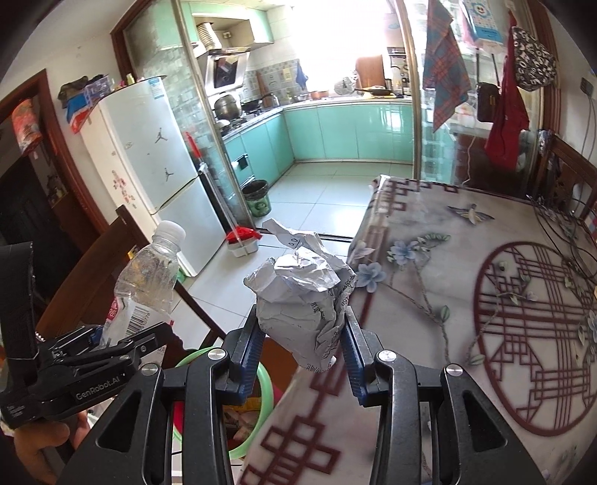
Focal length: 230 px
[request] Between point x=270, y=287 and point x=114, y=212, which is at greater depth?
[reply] Point x=114, y=212 lies farther out.
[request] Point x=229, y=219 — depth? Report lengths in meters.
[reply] Depth: 1.45 metres.
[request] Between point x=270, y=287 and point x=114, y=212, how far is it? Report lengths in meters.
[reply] 1.96 metres
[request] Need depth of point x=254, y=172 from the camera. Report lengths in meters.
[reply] Somewhere near 2.12 metres.
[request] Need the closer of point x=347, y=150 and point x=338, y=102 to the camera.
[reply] It looks like point x=338, y=102 is nearer.
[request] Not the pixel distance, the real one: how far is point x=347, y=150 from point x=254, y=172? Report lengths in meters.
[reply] Around 1.12 metres.
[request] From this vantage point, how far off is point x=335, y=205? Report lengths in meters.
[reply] About 1.91 metres from the camera.
